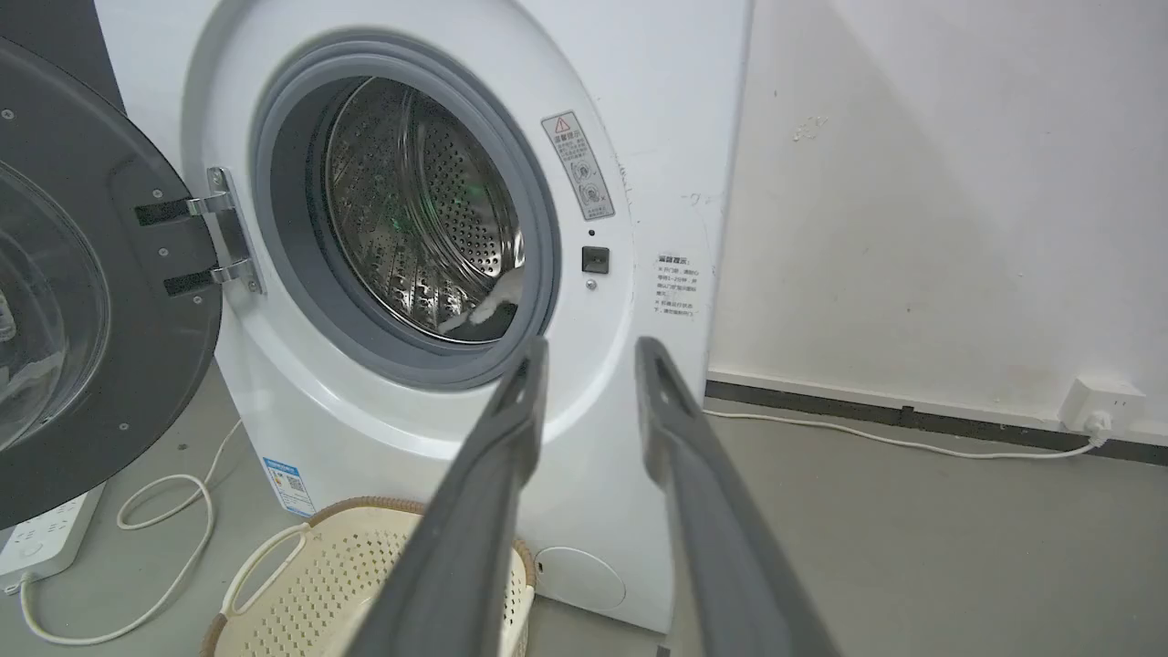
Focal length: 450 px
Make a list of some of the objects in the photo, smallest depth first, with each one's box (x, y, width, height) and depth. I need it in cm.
1. white washing machine: [72, 0, 677, 631]; 46.6 cm
2. beige plastic laundry basket: [200, 497, 335, 160]; 53.7 cm

